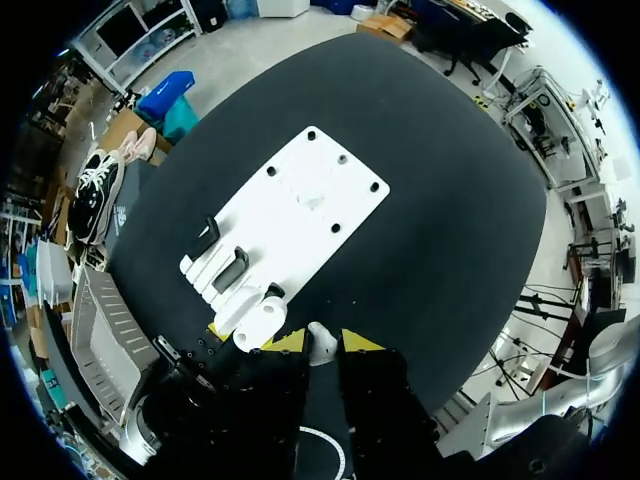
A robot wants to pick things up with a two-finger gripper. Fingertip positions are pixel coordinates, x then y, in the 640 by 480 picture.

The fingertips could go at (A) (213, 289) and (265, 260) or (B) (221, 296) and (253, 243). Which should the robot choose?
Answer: B

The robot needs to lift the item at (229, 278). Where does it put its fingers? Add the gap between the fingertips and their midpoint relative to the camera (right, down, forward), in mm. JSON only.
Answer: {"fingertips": [[217, 294], [255, 244]], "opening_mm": 90, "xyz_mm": [-118, 26, 263]}

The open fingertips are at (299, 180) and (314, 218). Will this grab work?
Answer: Yes

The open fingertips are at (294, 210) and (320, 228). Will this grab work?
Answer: No

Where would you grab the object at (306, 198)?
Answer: [[294, 191], [318, 206]]

